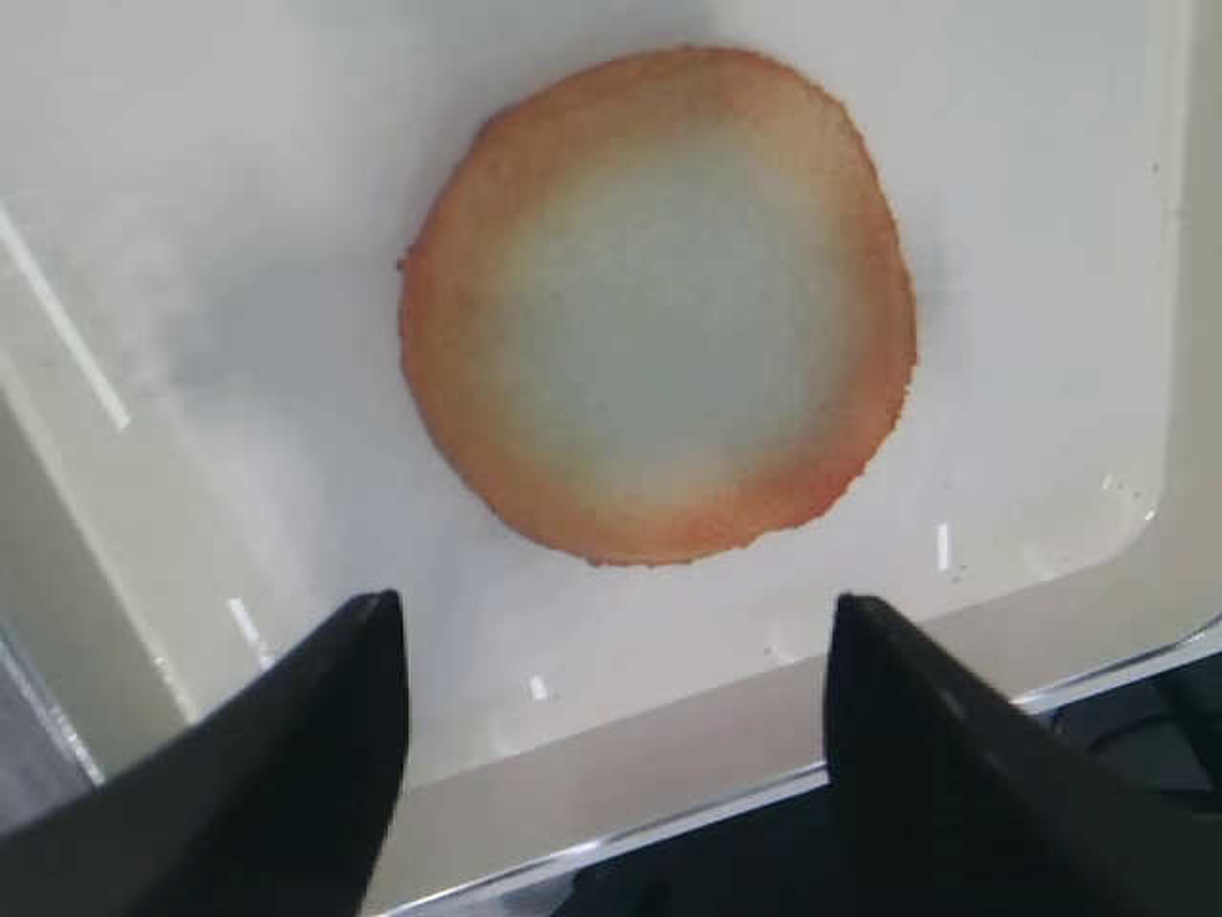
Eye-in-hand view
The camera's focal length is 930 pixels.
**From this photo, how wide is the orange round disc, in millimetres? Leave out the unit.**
91

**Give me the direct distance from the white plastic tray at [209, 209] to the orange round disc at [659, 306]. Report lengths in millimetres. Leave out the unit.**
78

